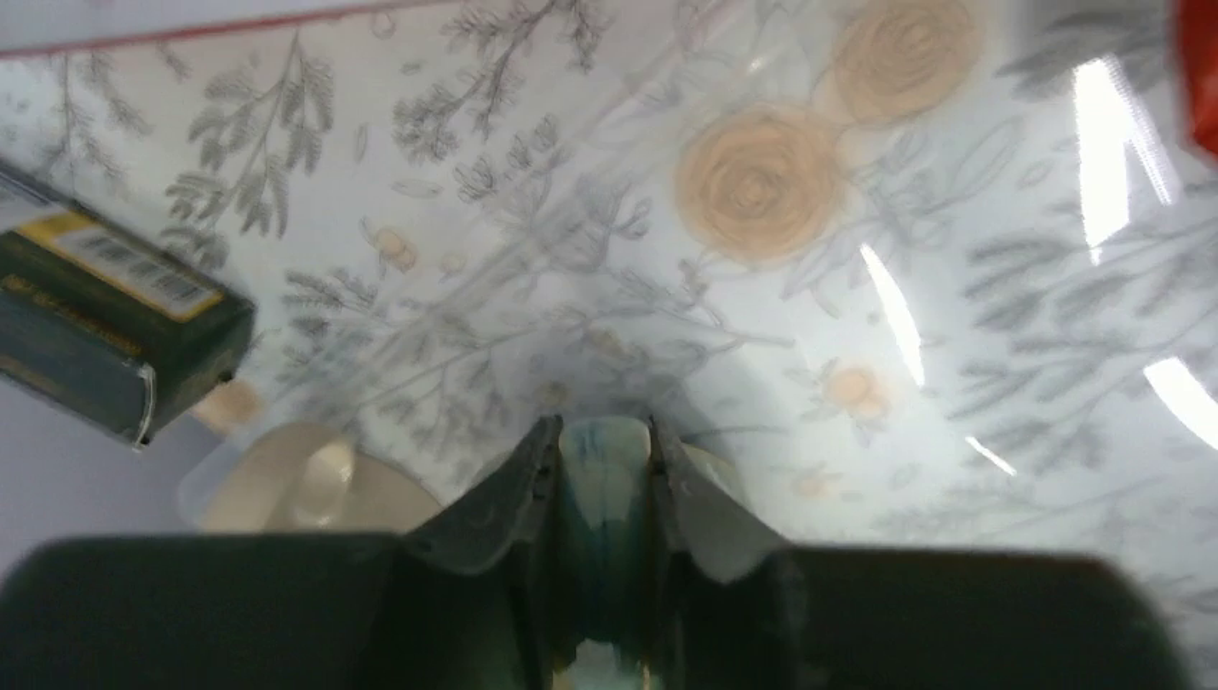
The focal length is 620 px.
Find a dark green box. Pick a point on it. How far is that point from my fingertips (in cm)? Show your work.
Where the fingertips would meet: at (602, 429), depth ≈ 14.9 cm
Dark green box: at (117, 338), depth ≈ 17.7 cm
Ahead = object depth - fingertip depth = 17.7 - 14.9 = 2.8 cm
Right of the fingertips ≈ -14.1 cm
Down from the fingertips ≈ -2.3 cm
Total distance = sqrt(ahead^2 + right^2 + down^2) = sqrt(2.8^2 + (-14.1)^2 + (-2.3)^2) = 14.6 cm
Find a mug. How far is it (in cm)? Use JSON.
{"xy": [603, 482], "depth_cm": 11.4}
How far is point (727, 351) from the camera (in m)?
0.180
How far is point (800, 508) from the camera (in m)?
0.210
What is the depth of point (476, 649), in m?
0.060
